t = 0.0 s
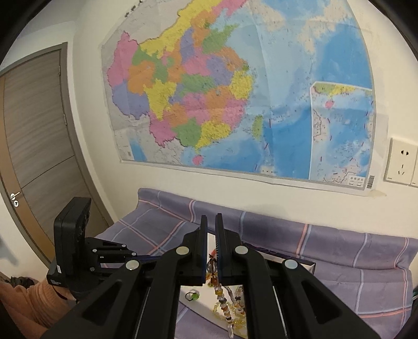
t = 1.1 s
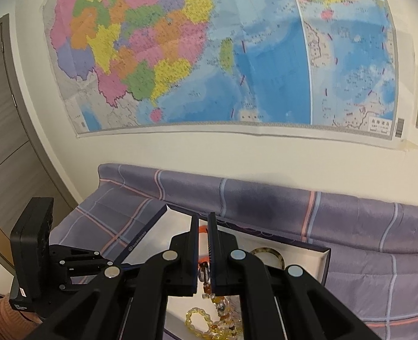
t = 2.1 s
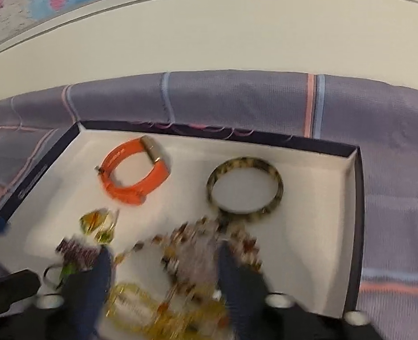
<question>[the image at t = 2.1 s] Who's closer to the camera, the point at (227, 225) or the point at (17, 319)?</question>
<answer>point at (17, 319)</answer>
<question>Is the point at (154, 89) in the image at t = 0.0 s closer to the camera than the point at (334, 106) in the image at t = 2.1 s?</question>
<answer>No</answer>
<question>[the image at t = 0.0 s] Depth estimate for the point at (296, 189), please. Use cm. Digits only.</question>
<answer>30.8</answer>
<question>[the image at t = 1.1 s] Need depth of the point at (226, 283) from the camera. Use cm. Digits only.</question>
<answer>6.5</answer>
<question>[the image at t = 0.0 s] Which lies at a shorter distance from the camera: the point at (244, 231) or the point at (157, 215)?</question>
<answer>point at (244, 231)</answer>
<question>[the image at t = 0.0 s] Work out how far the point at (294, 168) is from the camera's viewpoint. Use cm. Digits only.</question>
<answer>29.0</answer>
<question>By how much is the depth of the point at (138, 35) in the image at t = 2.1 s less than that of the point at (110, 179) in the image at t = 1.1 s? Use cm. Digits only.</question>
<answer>26.6</answer>
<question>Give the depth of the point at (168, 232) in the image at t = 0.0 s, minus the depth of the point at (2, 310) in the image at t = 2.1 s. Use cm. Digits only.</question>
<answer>34.2</answer>
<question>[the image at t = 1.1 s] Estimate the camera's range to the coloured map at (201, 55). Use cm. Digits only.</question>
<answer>23.4</answer>
